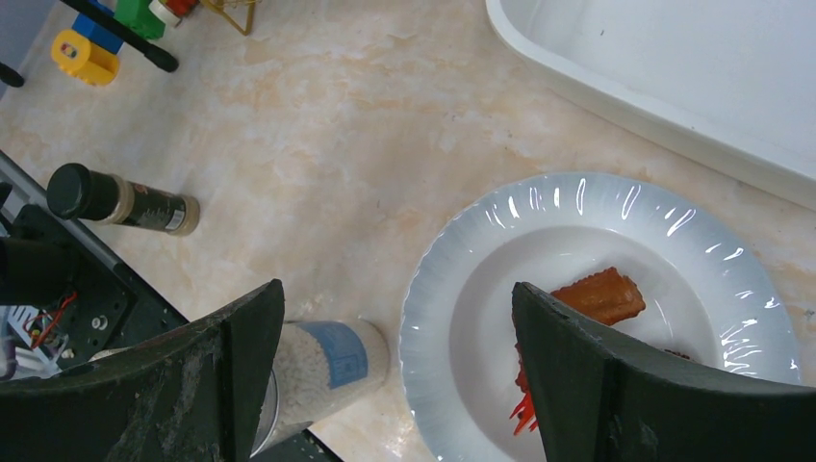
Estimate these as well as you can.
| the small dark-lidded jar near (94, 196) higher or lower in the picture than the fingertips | higher |
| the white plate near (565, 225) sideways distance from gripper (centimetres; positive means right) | +10 |
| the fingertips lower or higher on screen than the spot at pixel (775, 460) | higher |
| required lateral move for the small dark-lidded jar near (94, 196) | left |
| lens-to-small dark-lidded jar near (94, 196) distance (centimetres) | 29 |
